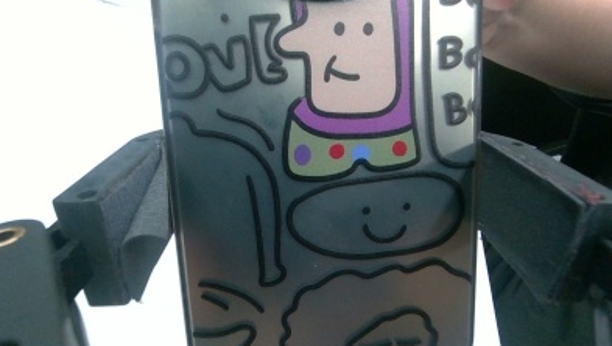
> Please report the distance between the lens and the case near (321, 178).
0.079 meters
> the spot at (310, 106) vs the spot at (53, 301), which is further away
the spot at (310, 106)
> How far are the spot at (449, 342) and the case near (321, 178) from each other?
0.059 meters
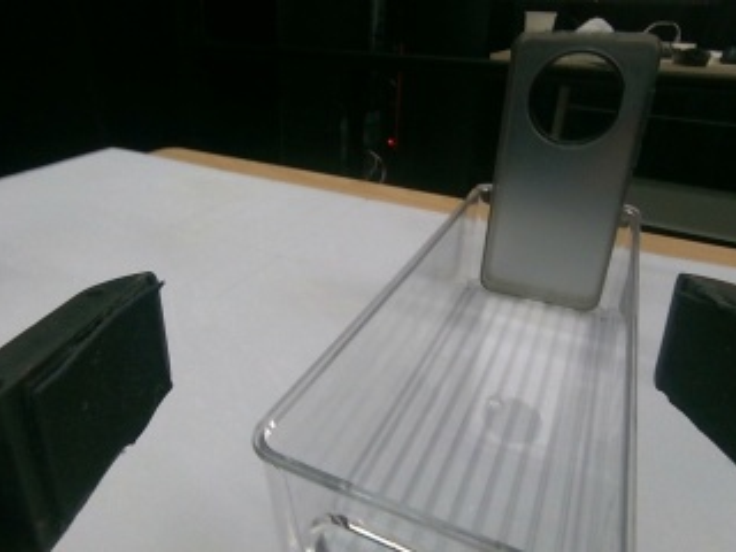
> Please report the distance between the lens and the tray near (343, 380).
0.193 meters
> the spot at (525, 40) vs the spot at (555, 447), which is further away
the spot at (525, 40)
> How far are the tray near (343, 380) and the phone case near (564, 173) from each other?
0.203 meters
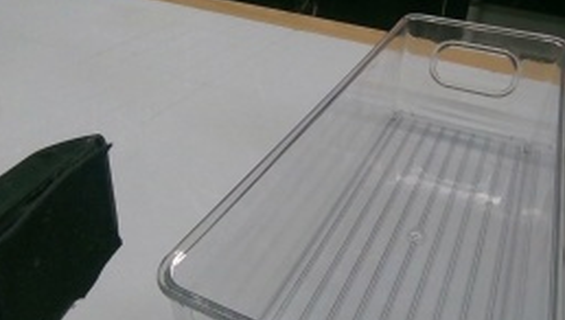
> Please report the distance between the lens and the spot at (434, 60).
0.313 meters
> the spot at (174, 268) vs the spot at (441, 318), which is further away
the spot at (441, 318)
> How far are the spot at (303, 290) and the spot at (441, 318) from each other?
0.062 meters
